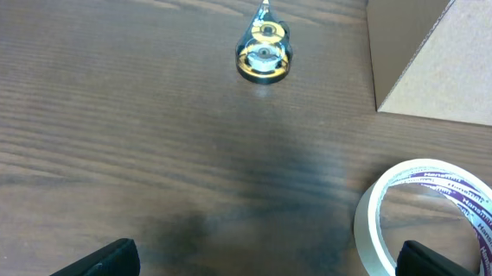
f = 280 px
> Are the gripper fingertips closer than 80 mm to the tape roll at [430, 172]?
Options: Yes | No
No
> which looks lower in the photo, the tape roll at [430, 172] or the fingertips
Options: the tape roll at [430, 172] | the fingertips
the fingertips
